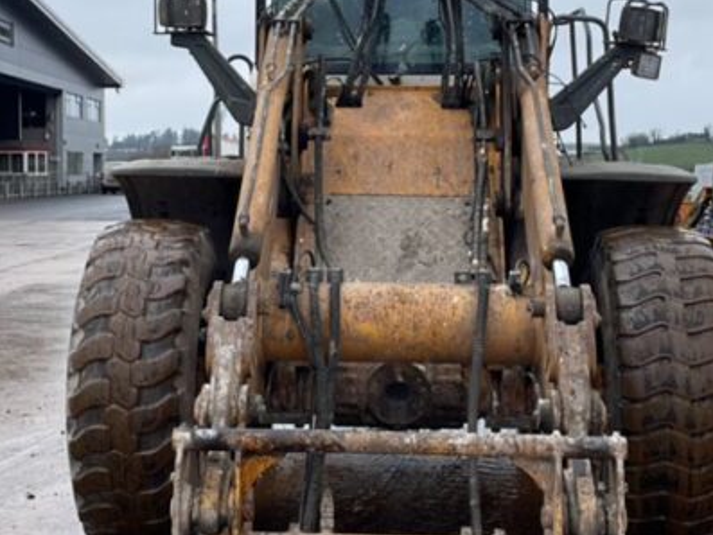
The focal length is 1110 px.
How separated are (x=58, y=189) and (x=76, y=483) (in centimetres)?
5704

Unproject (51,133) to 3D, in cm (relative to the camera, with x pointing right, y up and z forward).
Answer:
(-1627, 713, 5874)

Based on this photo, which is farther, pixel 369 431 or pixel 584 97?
pixel 584 97

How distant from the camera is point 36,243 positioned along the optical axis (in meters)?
23.2

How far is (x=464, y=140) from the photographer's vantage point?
4.64m

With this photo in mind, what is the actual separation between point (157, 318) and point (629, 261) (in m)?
1.77

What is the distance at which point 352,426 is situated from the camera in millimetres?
4746

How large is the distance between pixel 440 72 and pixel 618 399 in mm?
1790

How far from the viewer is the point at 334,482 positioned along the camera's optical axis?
5466mm

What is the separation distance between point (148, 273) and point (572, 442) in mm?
1735

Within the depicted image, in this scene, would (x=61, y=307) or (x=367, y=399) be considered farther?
(x=61, y=307)

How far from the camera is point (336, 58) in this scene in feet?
16.8

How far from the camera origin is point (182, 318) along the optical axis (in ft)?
13.2

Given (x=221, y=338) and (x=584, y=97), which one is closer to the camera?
(x=221, y=338)

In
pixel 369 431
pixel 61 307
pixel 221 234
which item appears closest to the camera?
pixel 369 431

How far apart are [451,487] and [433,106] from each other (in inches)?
74.9

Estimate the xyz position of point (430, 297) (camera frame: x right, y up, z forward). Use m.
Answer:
(0.26, -0.10, 3.86)

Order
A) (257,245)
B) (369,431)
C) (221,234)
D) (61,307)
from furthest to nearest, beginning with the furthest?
(61,307) > (221,234) > (257,245) > (369,431)

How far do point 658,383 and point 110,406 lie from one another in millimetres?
1967

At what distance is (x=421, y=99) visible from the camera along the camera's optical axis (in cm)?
481

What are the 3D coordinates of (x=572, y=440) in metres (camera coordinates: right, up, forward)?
(0.60, -0.48, 3.10)

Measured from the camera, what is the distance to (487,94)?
4.65 metres

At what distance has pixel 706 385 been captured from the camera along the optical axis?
4014mm
